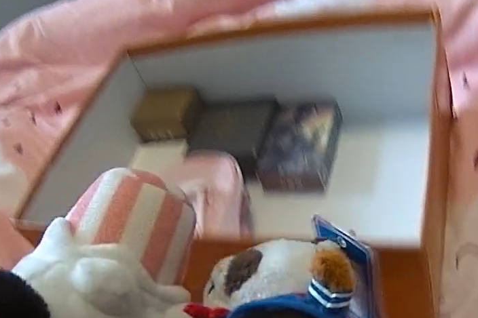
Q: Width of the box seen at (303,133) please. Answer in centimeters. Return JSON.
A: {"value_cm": 6.3}
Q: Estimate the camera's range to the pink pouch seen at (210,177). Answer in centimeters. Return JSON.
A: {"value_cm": 40.3}
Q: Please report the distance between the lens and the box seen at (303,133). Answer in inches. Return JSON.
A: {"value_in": 17.5}
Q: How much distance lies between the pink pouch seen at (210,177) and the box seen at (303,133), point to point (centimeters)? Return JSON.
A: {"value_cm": 9.6}
